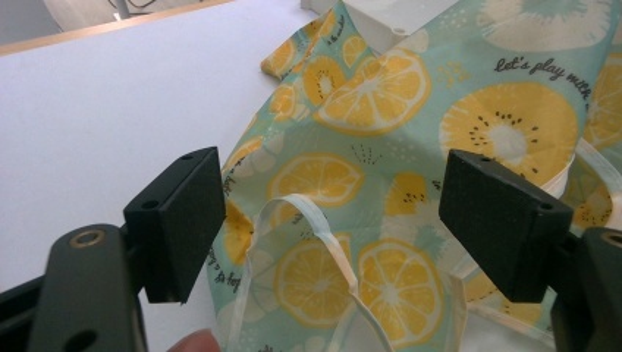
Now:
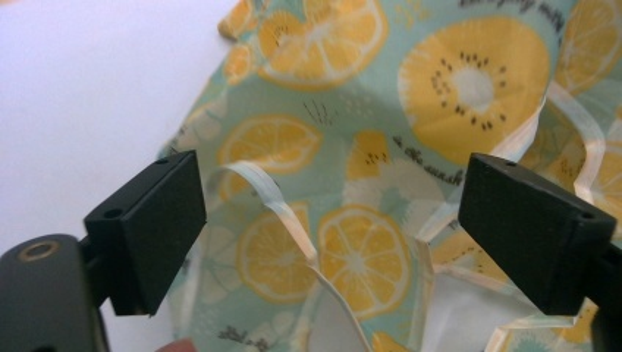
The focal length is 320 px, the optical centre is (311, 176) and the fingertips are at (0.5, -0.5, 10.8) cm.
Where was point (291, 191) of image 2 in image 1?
[336, 223]
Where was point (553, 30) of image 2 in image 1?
[581, 97]
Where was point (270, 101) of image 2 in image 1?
[321, 142]
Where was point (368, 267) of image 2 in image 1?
[402, 299]
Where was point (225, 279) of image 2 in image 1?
[263, 300]
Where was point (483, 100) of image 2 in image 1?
[517, 154]
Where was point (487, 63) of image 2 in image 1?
[521, 122]
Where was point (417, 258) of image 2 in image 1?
[450, 293]
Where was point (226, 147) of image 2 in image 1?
[277, 179]
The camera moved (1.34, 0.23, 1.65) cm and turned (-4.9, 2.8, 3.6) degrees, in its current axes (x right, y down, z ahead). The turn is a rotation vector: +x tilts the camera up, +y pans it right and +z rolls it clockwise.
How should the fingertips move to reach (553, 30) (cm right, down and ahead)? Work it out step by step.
In image 1: (581, 97)
Lens distortion: small
With the camera's turn undone = (581, 97) rotated by (4.9, -2.8, -3.6) degrees = (556, 55)
Parallax in y = 55 - 30 = 25 px
Pixels from centre = 55 - 176 = -121 px
Depth = (focal length * move down - pixels from centre * move ahead) / parallax = (320 * 0.23 - (-121) * 1.65) / 25 = (73.6 - (-199.65)) / 25 = 273.25 / 25 = 10.9 cm
Right of the camera ~ 8.4 cm
Down from the camera ~ -5.1 cm
From the fingertips = (right, down, depth) - fingertips = (8.4, -5.1, 10.9) - (0.5, -0.5, 10.8) = (7.9, -4.6, 0.1) cm
Is that point where the fingertips would close? no
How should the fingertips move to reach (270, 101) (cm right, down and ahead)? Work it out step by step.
In image 1: (321, 142)
Lens distortion: small
With the camera's turn undone = (321, 142) rotated by (4.9, -2.8, -3.6) degrees = (302, 114)
Parallax in x = 302 - 270 = 32 px
Pixels from centre = 302 - 311 = -9 px
Depth = (focal length * move right - pixels from centre * move ahead) / parallax = (320 * 1.34 - (-9) * 1.65) / 32 = (428.8 - (-14.85)) / 32 = 443.65 / 32 = 13.9 cm
Right of the camera = (x - centre x) * depth / focal length = (270 - 311) * 13.9 / 320 = -1.8 cm
Down from the camera = (y - centre y) * depth / focal length = (101 - 176) * 13.9 / 320 = -3.3 cm
From the fingertips = (right, down, depth) - fingertips = (-1.8, -3.3, 13.9) - (0.5, -0.5, 10.8) = (-2.3, -2.8, 3.1) cm
Is that point where the fingertips would close? no
